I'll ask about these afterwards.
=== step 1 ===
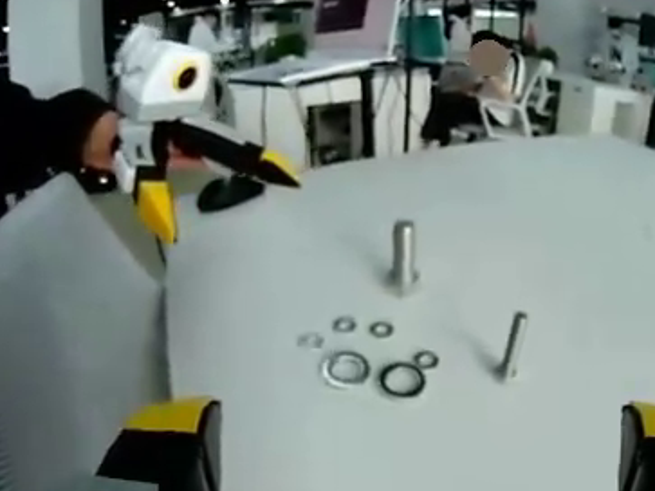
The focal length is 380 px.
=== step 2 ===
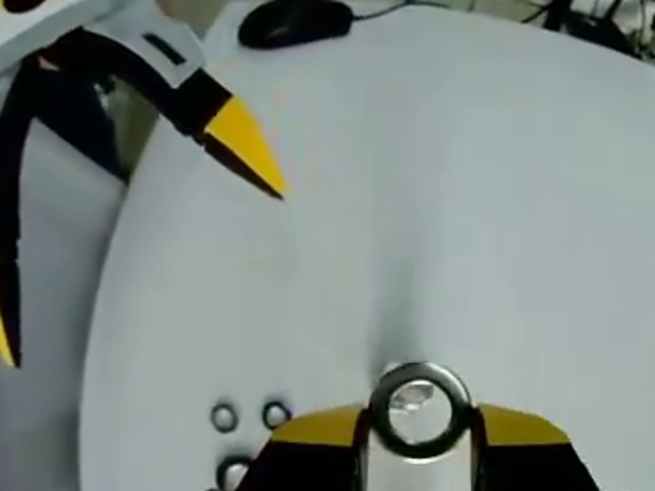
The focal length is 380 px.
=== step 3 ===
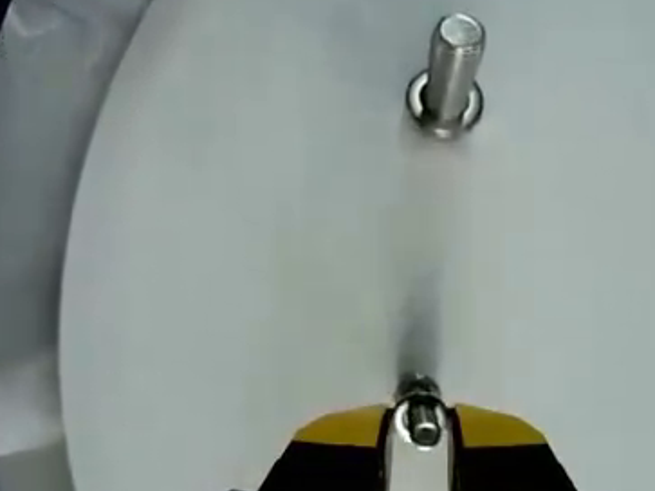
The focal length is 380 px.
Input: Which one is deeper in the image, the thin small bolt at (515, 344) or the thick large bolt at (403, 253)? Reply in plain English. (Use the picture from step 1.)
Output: The thick large bolt is the more distant one.
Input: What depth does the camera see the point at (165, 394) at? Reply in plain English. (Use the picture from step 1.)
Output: Estimated at 27.5 centimeters.
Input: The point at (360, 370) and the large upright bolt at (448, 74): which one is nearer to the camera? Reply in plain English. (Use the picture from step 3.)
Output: The large upright bolt at (448, 74), it seems.
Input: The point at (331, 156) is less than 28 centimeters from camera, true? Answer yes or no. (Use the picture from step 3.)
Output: Yes.
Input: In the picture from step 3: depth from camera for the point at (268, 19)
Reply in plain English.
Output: Around 20.8 centimeters.
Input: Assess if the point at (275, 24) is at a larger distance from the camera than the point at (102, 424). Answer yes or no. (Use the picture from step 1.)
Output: Yes.
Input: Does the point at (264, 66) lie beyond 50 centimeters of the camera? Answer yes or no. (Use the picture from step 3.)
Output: No.
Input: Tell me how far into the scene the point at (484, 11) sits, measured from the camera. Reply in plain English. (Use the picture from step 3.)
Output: Looks like 18.2 centimeters.
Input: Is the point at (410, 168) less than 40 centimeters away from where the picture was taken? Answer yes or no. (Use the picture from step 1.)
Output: No.
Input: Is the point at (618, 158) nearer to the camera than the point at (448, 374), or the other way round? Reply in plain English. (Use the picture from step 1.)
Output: The point at (448, 374) is nearer.
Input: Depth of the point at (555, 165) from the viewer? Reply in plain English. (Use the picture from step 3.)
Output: The camera is 16.1 centimeters from the point at (555, 165).
